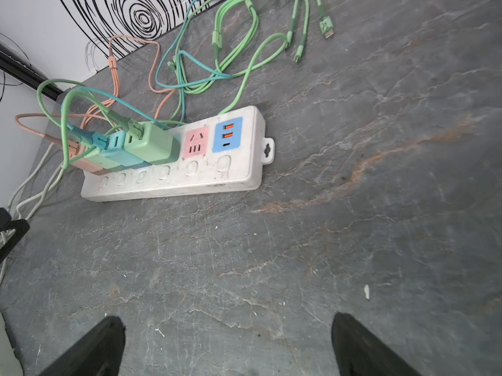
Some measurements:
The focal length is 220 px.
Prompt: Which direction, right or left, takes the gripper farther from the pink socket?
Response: right

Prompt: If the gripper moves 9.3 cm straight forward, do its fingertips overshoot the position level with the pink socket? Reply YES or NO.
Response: NO

